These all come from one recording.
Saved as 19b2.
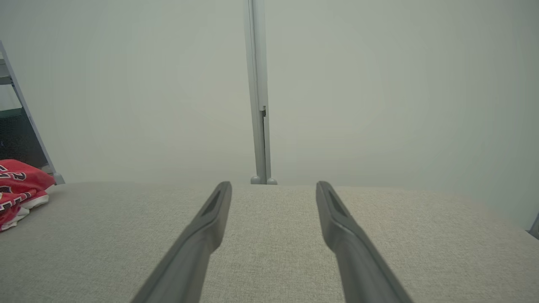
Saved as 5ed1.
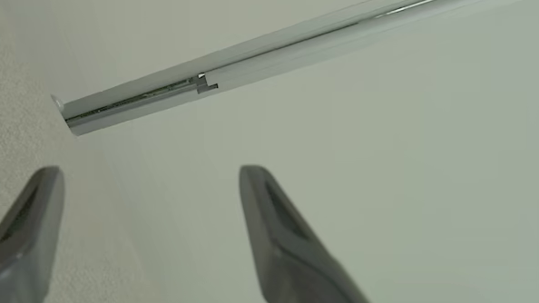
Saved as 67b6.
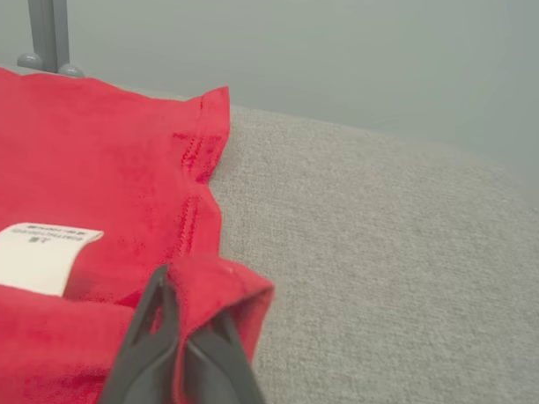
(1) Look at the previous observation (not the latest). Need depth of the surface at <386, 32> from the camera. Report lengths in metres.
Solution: 0.732 m
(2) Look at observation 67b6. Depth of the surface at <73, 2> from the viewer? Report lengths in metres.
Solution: 0.517 m
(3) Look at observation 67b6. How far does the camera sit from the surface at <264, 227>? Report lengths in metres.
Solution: 0.200 m
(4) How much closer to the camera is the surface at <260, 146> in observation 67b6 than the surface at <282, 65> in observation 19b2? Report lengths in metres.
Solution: 0.347 m
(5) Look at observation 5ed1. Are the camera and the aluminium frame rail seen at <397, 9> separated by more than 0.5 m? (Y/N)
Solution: Y
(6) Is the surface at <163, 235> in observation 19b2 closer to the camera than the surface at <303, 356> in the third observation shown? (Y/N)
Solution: N
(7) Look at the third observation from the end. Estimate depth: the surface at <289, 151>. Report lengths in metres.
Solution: 0.709 m
